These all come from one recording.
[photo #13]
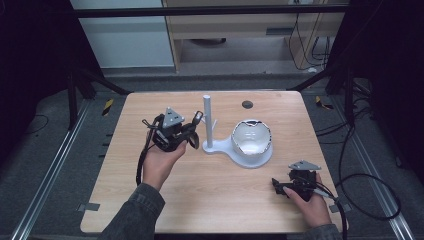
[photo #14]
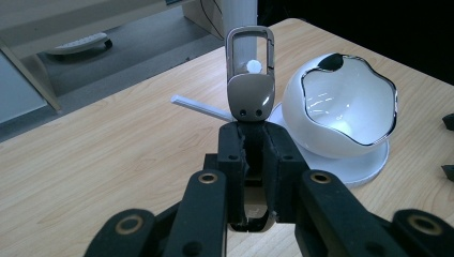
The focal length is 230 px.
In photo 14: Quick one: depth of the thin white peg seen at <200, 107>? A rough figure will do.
Looking through the camera, the thin white peg seen at <200, 107> is about 183 millimetres away.
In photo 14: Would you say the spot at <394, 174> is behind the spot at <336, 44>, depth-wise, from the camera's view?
no
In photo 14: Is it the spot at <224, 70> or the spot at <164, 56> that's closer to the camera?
Of the spot at <224, 70> and the spot at <164, 56>, nearest the camera position is the spot at <224, 70>.
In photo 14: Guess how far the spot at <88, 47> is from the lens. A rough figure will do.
The camera's distance to the spot at <88, 47> comes out to 1556 millimetres.
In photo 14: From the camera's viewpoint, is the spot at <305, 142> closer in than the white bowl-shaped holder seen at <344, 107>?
yes
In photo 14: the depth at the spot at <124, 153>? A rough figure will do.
The spot at <124, 153> appears at a camera distance of 345 millimetres.
